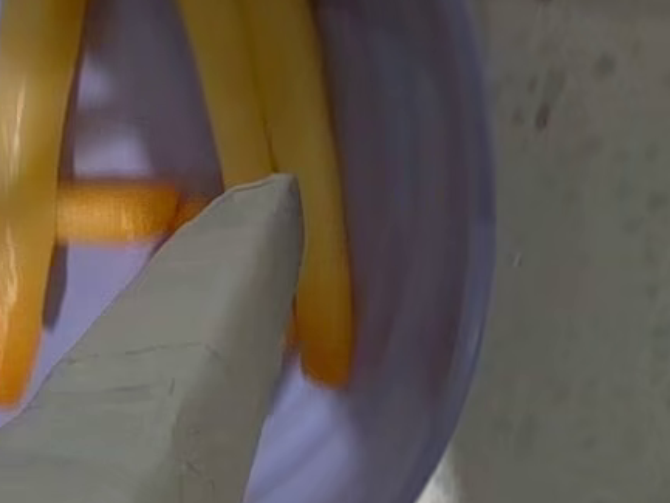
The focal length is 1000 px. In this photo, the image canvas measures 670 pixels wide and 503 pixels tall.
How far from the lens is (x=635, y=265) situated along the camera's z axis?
147mm

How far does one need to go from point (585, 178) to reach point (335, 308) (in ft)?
0.142

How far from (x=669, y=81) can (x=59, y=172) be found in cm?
9.6

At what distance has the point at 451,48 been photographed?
0.134 metres

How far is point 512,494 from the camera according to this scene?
0.565 feet

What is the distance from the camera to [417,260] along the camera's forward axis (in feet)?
0.486

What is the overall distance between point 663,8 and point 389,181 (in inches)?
1.82

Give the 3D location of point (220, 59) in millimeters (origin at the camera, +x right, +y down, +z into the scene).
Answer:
(-15, -26, 142)

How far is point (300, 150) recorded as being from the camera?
0.484 ft

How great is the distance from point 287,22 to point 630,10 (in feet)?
0.153

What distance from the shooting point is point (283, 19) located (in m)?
0.141

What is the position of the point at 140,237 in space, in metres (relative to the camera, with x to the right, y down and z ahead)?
(-0.029, -0.002, 0.164)

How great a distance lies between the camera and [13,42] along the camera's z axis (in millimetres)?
155

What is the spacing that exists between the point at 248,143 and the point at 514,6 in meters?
0.042

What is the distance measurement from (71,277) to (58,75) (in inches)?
1.41

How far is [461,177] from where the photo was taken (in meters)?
0.139

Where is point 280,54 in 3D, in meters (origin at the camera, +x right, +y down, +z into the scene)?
(-0.007, -0.027, 0.142)

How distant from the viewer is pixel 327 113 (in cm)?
14.8
